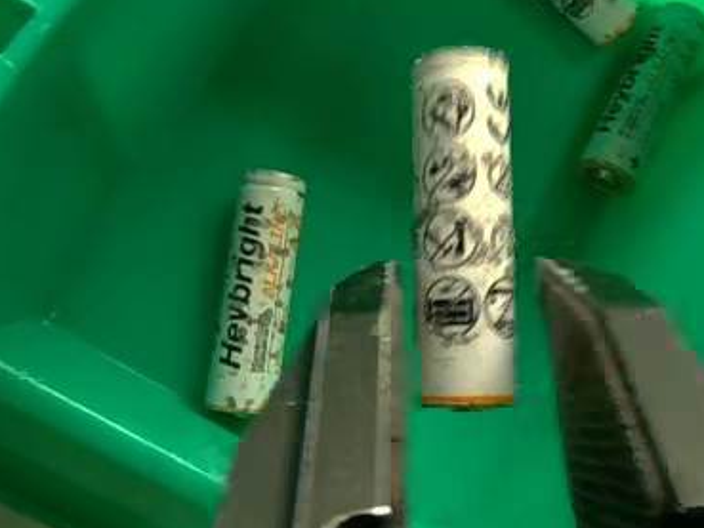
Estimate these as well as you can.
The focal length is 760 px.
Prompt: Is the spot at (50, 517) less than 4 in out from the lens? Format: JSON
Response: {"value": false}

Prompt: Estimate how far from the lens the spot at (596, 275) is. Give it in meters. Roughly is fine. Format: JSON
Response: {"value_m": 0.09}

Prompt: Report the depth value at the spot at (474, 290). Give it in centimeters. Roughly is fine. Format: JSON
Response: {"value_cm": 10}

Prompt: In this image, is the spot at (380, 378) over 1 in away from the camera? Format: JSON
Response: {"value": true}

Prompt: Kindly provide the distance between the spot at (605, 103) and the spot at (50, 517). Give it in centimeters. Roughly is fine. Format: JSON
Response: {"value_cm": 16}

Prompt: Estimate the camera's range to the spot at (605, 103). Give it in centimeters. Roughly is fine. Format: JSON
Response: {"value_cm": 20}

